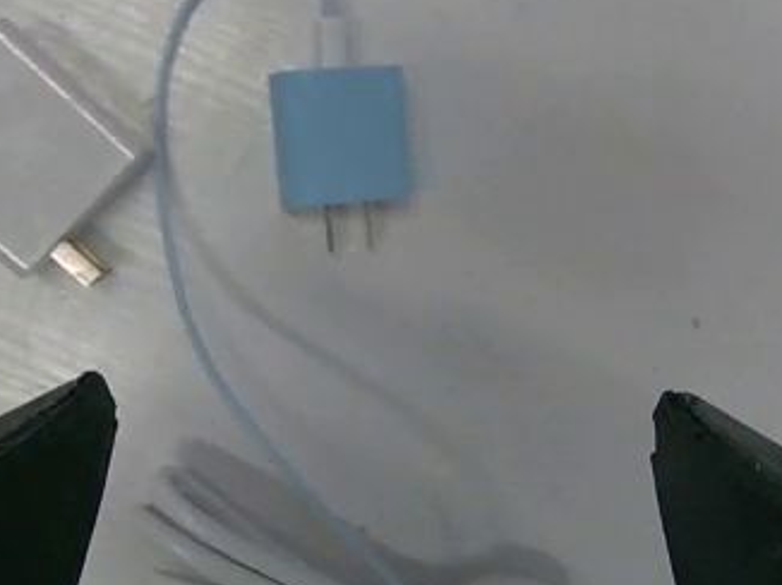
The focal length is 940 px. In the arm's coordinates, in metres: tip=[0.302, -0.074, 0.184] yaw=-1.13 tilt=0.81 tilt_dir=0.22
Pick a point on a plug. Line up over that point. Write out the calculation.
Plug: pixel (339, 116)
Where the gripper would land: (294, 297)
Gap right in the image: about 0.013 m
Gap up in the image: about 0.059 m
Image right, in the arm's axes = (cos(yaw), sin(yaw)) = (cos(-1.13), sin(-1.13)) = (0.427, -0.904)
Image up, in the arm's axes = (-sin(yaw), cos(yaw)) = (0.904, 0.427)
Move = gap right * image right + gap up * image up = 0.013 * (0.427, -0.904) + 0.059 * (0.904, 0.427) = (0.059, 0.013) m
Target = tip + move = (0.302, -0.074) + (0.059, 0.013) = (0.361, -0.061) m
Distance to move = sqrt(0.059^2 + 0.013^2) = 0.060 m
Lined up already (within 0.02 m)? 0.060 >= 0.02, so no
